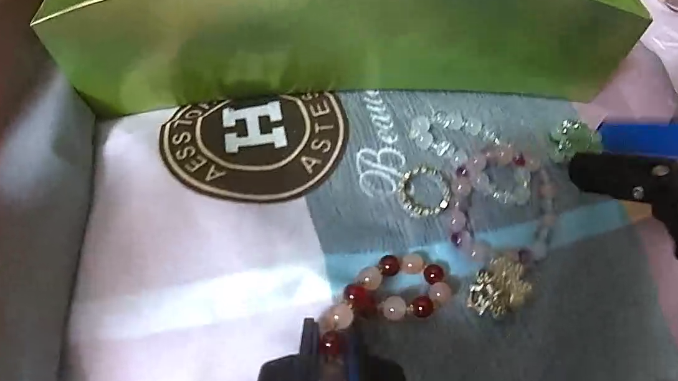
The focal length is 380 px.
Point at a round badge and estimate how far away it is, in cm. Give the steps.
Pixel: (261, 149)
Opposite edges: (163, 159), (345, 142)
Span in the image = √((345 − 163)² + (159 − 142)²) = 183 px
True span ≈ 7.8 cm
Depth = focal length × true span / span in the image = 380 × 7.8 / 183 = 16.2 cm
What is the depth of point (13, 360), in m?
0.099
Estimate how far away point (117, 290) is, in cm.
13.0
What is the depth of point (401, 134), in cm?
16.3
